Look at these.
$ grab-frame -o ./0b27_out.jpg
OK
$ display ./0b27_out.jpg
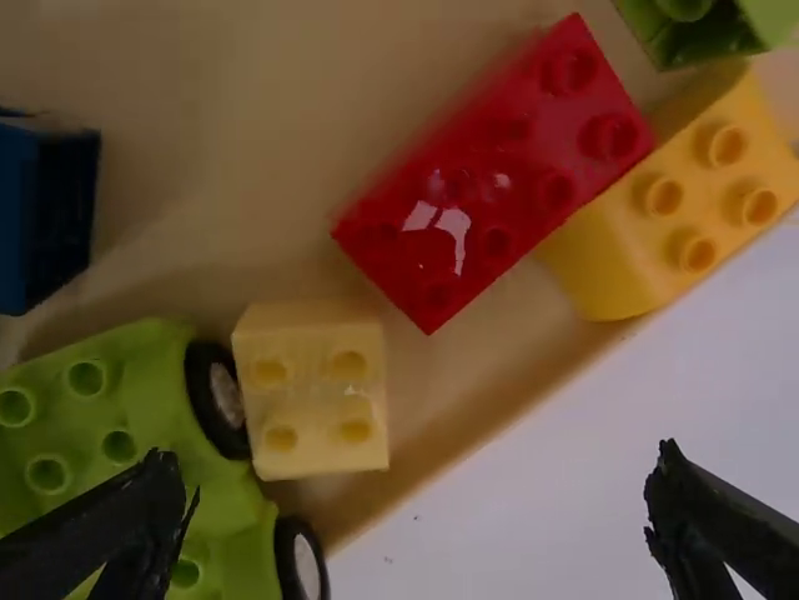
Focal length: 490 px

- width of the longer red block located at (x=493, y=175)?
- 31 mm
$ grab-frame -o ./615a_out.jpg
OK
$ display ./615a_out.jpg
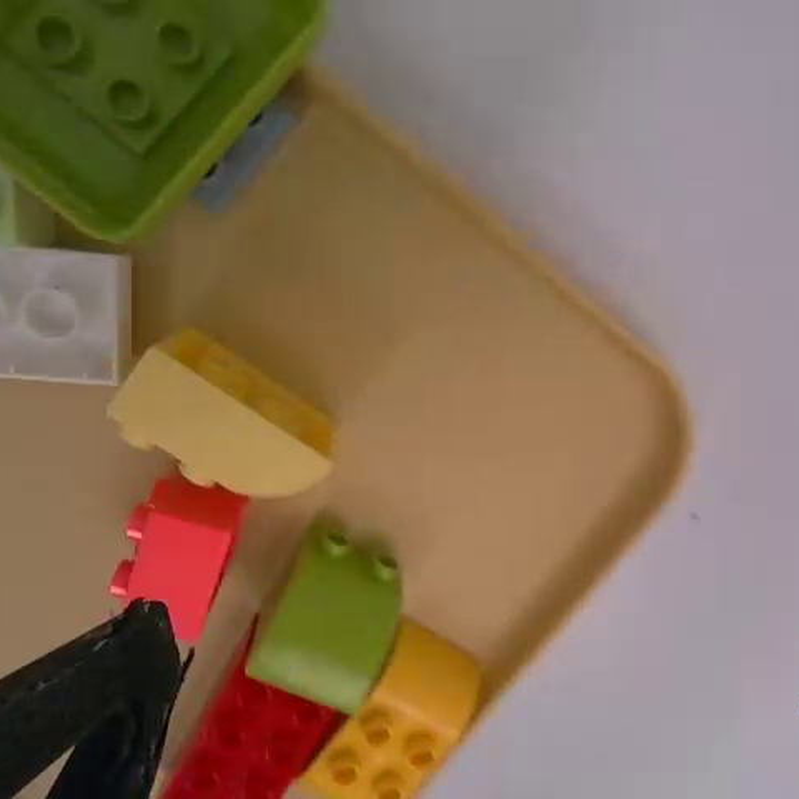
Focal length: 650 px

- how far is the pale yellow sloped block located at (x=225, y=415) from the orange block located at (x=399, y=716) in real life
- 106 mm or so.
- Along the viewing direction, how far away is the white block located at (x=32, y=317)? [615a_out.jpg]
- 157 mm from the camera.
